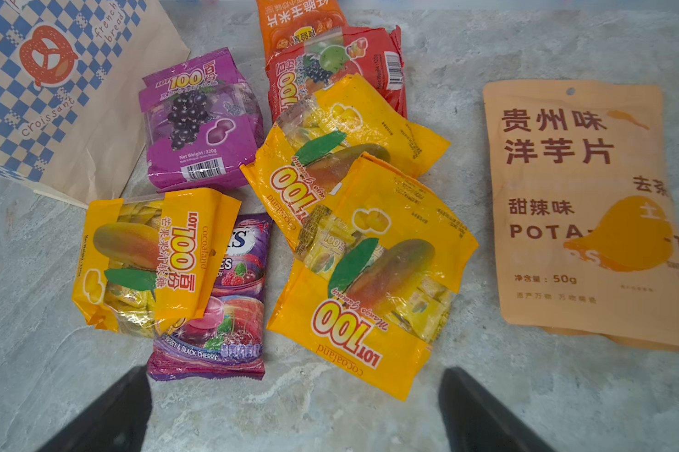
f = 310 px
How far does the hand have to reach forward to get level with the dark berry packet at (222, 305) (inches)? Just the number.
7.1
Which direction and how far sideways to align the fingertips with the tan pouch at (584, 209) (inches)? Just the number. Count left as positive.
-10.2
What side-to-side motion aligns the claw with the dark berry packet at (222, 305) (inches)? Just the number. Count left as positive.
3.3
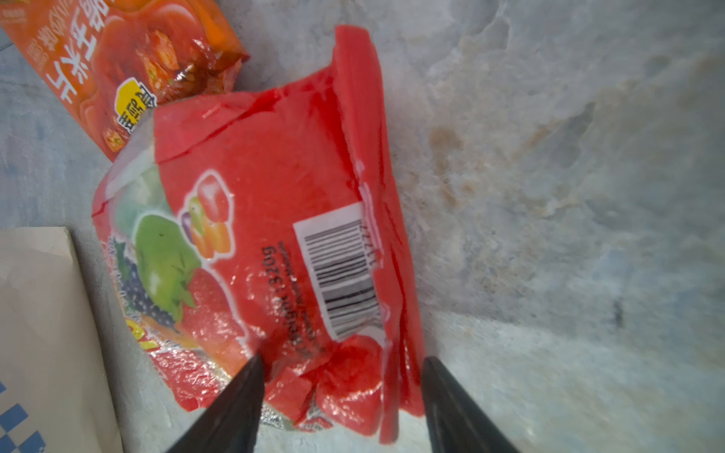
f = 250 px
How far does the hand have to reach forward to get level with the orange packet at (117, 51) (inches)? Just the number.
3.0
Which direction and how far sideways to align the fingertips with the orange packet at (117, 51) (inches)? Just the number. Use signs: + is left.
4.2
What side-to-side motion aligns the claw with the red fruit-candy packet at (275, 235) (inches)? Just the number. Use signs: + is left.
0.9
